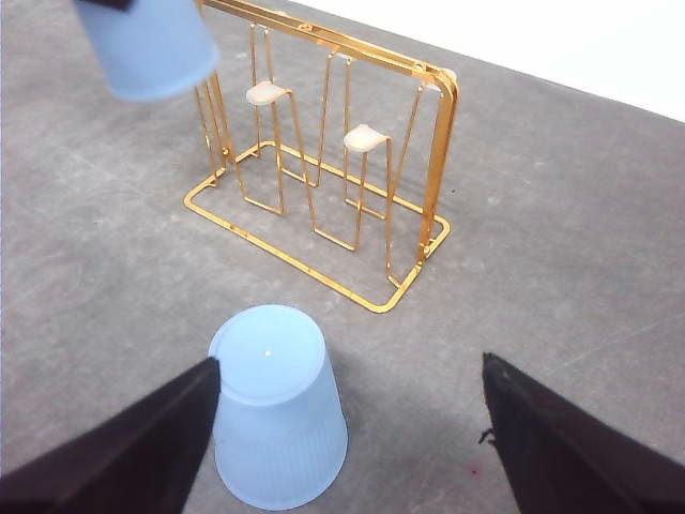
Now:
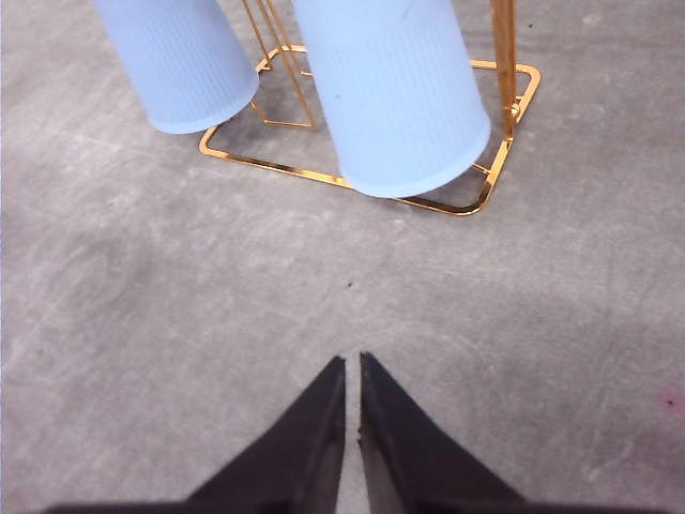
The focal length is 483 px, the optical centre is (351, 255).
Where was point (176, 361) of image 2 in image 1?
[126, 367]
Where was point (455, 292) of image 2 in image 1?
[356, 366]
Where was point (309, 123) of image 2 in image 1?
[280, 209]
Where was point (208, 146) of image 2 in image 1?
[192, 201]
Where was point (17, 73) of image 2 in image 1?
[27, 77]
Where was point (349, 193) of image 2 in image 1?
[297, 272]
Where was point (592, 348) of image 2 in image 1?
[435, 425]
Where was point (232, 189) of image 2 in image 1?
[205, 241]
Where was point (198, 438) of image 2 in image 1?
hidden
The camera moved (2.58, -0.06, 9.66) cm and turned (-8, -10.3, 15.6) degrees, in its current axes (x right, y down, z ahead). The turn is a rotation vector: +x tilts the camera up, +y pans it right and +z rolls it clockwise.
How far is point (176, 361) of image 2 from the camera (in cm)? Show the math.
Match in image 1: (126, 367)
Lens distortion: small
With the camera's turn undone = (126, 367) rotated by (8, 10.3, -15.6) degrees = (254, 334)
Shift in x = 254 − 176 = 78 px
Pixels from centre = 254 − 351 = -97 px
Depth = (focal length × move right − pixels from centre × move ahead) / shift = (483 × 2.58 − (-97) × 9.66) / 78 = (1246.14 − (-937.02)) / 78 = 2183.16 / 78 = 28.0 cm
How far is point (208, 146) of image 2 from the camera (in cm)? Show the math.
Match in image 1: (192, 201)
Lens distortion: small
With the camera's turn undone = (192, 201) rotated by (8, 10.3, -15.6) degrees = (264, 168)
Shift in x = 264 − 208 = 56 px
Pixels from centre = 264 − 351 = -87 px
Depth = (focal length × move right − pixels from centre × move ahead) / shift = (483 × 2.58 − (-87) × 9.66) / 56 = (1246.14 − (-840.42)) / 56 = 2086.56 / 56 = 37.3 cm
